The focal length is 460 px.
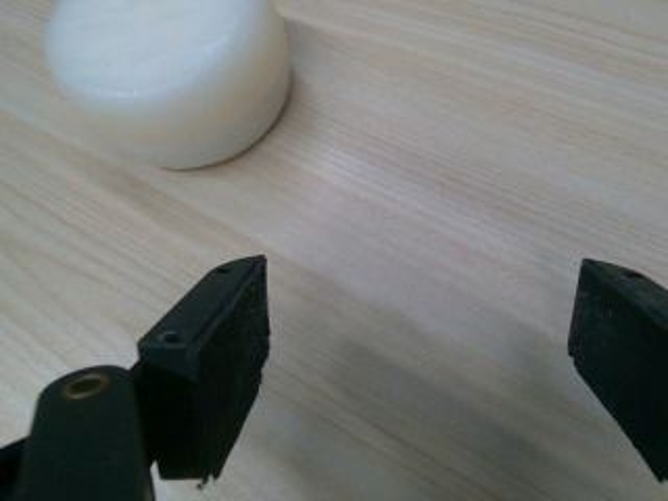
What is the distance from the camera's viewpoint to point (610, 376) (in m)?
0.08

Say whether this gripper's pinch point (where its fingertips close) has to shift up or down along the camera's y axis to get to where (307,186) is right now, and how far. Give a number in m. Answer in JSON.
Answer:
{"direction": "up", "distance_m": 0.026}

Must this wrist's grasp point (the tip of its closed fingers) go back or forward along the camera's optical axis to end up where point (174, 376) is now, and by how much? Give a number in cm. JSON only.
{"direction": "back", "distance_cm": 4.6}

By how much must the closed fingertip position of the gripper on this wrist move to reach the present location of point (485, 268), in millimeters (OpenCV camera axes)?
(23, -2, 11)

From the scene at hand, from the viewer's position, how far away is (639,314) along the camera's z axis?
69 millimetres

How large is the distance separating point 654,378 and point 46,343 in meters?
0.15

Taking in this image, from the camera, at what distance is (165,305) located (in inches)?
5.32

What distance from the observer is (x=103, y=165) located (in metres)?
0.16

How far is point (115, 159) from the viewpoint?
15.9 cm

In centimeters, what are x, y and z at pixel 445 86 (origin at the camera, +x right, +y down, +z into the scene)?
(3.7, -5.4, 14.7)

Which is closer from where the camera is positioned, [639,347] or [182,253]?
[639,347]

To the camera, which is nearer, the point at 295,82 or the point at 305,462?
the point at 305,462

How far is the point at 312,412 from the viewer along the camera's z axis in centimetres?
11.7

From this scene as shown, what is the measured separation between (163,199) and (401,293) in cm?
8.2

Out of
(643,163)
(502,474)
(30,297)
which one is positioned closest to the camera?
(502,474)

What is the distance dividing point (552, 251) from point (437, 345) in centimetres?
4.1

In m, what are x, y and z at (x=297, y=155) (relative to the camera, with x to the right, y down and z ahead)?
(-0.011, -0.030, 0.147)

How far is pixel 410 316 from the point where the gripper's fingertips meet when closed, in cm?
1.5

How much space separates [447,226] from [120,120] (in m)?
0.09

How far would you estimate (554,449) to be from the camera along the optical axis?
10.3 centimetres

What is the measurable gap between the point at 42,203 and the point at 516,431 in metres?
0.16

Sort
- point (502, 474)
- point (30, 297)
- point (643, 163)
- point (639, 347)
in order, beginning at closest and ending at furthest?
point (639, 347) → point (502, 474) → point (643, 163) → point (30, 297)

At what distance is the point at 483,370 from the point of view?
113 millimetres

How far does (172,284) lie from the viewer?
0.14m

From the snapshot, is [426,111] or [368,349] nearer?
[368,349]

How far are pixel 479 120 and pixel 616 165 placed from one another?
0.04 metres

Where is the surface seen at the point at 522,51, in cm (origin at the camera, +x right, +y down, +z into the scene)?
(6.3, -6.7, 14.6)
